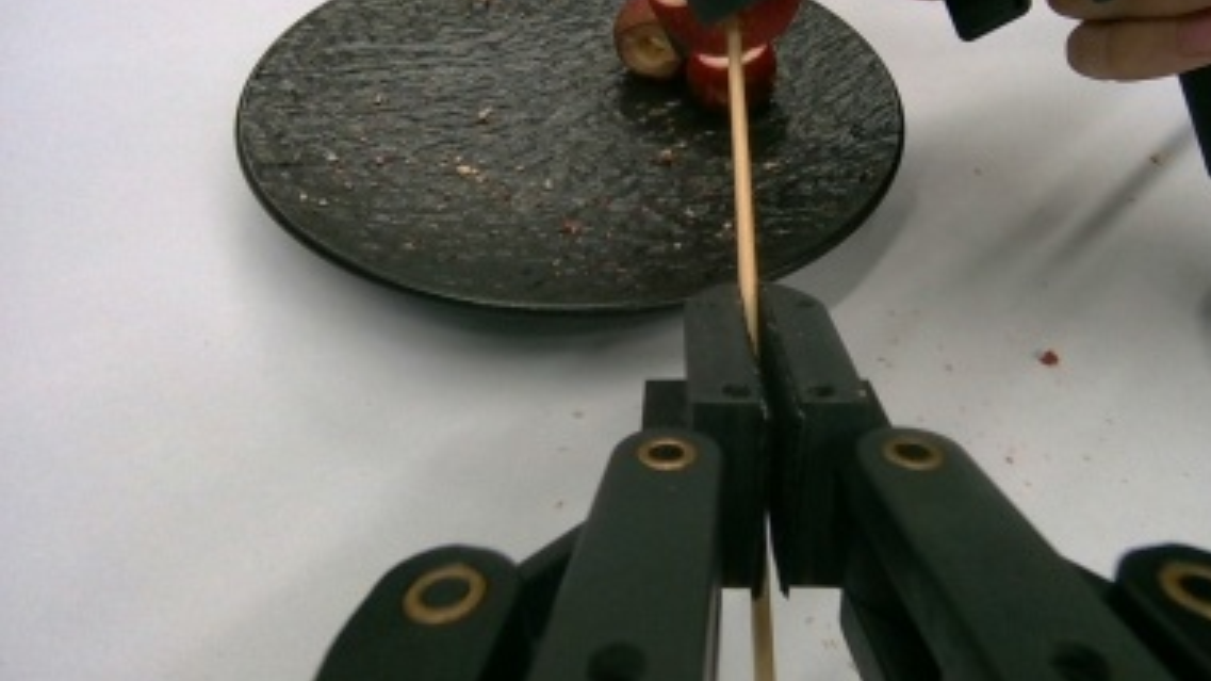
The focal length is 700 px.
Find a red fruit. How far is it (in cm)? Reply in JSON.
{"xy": [647, 52], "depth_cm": 24.6}
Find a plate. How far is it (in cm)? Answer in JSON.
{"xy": [506, 177], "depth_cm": 21.2}
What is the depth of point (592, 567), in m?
0.056
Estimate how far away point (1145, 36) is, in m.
0.170
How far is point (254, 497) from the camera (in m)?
0.151
